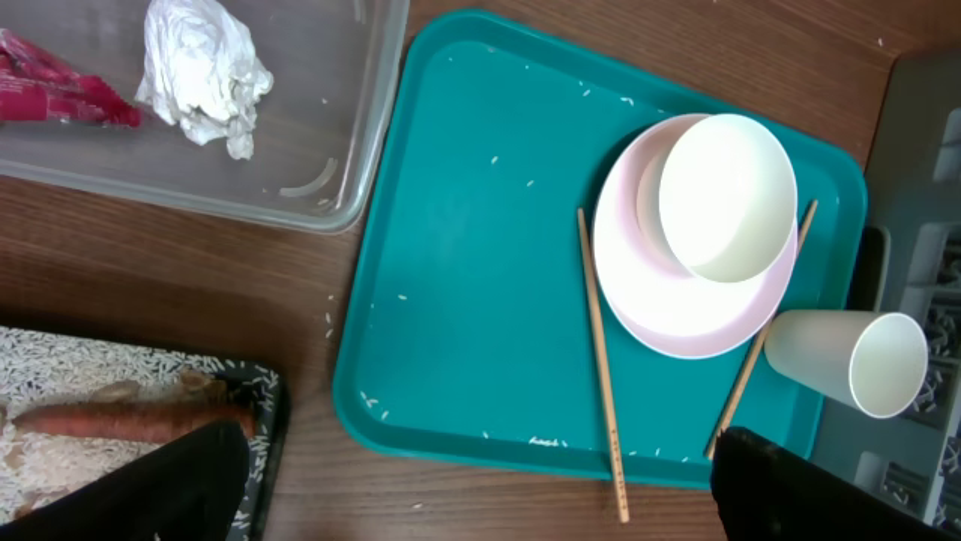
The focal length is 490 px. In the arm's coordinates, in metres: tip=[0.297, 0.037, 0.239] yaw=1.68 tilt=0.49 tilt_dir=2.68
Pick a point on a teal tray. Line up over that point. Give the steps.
Teal tray: at (467, 256)
Where the gripper would land: (380, 303)
Offset right in the image ≈ 0.060 m
Offset up in the image ≈ 0.033 m
Image right, in the arm's axes = (cos(yaw), sin(yaw)) = (cos(1.68), sin(1.68)) = (-0.109, 0.994)
Image up, in the arm's axes = (-sin(yaw), cos(yaw)) = (-0.994, -0.109)
Move = offset right · image right + offset up · image up = 0.060 · (-0.109, 0.994) + 0.033 · (-0.994, -0.109) = (-0.039, 0.056) m
Target = tip + move = (0.297, 0.037) + (-0.039, 0.056) = (0.258, 0.093) m
Distance to move = √((-0.039)² + 0.056²) = 0.068 m
Lined up before moving (within 0.02 m)? 0.068 ≥ 0.02, so no
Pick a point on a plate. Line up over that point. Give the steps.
Plate: at (661, 307)
Where the gripper would land: (380, 303)
Offset right in the image ≈ 0.216 m
Offset up in the image ≈ -0.007 m
Image right, in the arm's axes = (cos(yaw), sin(yaw)) = (cos(1.68), sin(1.68)) = (-0.109, 0.994)
Image up, in the arm's axes = (-sin(yaw), cos(yaw)) = (-0.994, -0.109)
Move = offset right · image right + offset up · image up = 0.216 · (-0.109, 0.994) + (-0.007) · (-0.994, -0.109) = (-0.017, 0.215) m
Target = tip + move = (0.297, 0.037) + (-0.017, 0.215) = (0.280, 0.252) m
Distance to move = √((-0.017)² + 0.215²) = 0.216 m
Lined up before moving (within 0.02 m)? 0.216 ≥ 0.02, so no
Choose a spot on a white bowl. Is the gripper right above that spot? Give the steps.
White bowl: at (724, 197)
Where the gripper would land: (380, 303)
Offset right in the image ≈ 0.265 m
Offset up in the image ≈ 0.081 m
Image right, in the arm's axes = (cos(yaw), sin(yaw)) = (cos(1.68), sin(1.68)) = (-0.109, 0.994)
Image up, in the arm's axes = (-sin(yaw), cos(yaw)) = (-0.994, -0.109)
Move = offset right · image right + offset up · image up = 0.265 · (-0.109, 0.994) + 0.081 · (-0.994, -0.109) = (-0.109, 0.255) m
Target = tip + move = (0.297, 0.037) + (-0.109, 0.255) = (0.188, 0.292) m
Distance to move = √((-0.109)² + 0.255²) = 0.277 m
Lined up (within 0.02 m)? 0.277 ≥ 0.02, so no
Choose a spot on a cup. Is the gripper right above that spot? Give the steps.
Cup: at (849, 361)
Where the gripper would land: (380, 303)
Offset right in the image ≈ 0.314 m
Offset up in the image ≈ -0.037 m
Image right, in the arm's axes = (cos(yaw), sin(yaw)) = (cos(1.68), sin(1.68)) = (-0.109, 0.994)
Image up, in the arm's axes = (-sin(yaw), cos(yaw)) = (-0.994, -0.109)
Move = offset right · image right + offset up · image up = 0.314 · (-0.109, 0.994) + (-0.037) · (-0.994, -0.109) = (0.003, 0.316) m
Target = tip + move = (0.297, 0.037) + (0.003, 0.316) = (0.300, 0.353) m
Distance to move = √(0.003² + 0.316²) = 0.316 m
Lined up (within 0.02 m)? 0.316 ≥ 0.02, so no
